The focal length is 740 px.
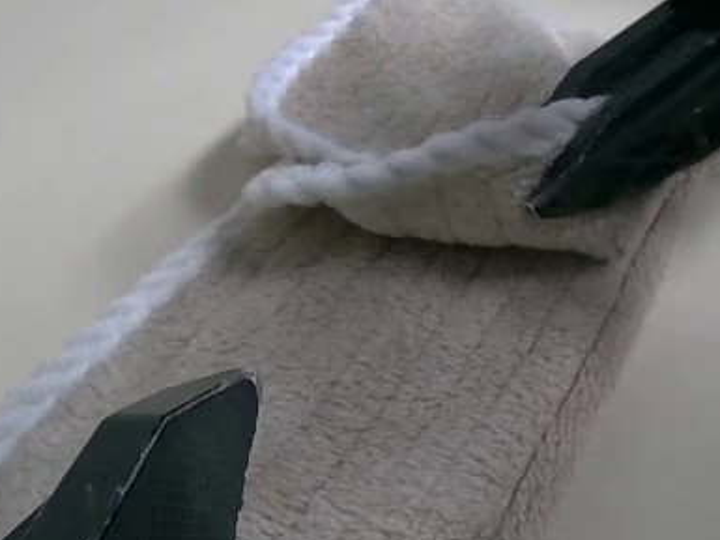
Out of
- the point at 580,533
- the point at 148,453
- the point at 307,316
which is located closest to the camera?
the point at 148,453

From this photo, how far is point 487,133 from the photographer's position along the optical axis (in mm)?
169

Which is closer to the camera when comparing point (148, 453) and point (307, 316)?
point (148, 453)

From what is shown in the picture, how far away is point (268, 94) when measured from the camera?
219mm

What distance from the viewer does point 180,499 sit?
76 millimetres

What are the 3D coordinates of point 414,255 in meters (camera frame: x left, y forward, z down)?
(-0.014, 0.195, -0.004)

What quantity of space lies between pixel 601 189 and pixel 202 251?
0.334ft

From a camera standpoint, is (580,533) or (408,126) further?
(408,126)

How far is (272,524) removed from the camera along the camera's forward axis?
139 millimetres

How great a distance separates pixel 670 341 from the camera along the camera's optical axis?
0.173 metres

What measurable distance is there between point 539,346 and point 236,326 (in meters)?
0.072

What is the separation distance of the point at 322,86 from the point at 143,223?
0.065 metres

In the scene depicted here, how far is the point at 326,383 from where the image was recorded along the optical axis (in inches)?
6.50

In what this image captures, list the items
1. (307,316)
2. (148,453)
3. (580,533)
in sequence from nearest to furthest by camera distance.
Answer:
1. (148,453)
2. (580,533)
3. (307,316)

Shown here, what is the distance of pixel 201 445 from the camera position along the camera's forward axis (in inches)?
3.27

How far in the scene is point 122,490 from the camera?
2.60 inches

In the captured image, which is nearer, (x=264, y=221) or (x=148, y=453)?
(x=148, y=453)

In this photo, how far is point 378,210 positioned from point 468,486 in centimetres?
7.3

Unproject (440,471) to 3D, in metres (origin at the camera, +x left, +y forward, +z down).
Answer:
(-0.016, 0.148, 0.041)

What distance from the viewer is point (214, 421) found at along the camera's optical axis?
0.088 m

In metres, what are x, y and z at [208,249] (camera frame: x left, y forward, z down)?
(0.039, 0.199, -0.005)

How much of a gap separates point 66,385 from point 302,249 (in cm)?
6.5

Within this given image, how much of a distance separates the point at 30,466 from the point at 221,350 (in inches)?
1.77
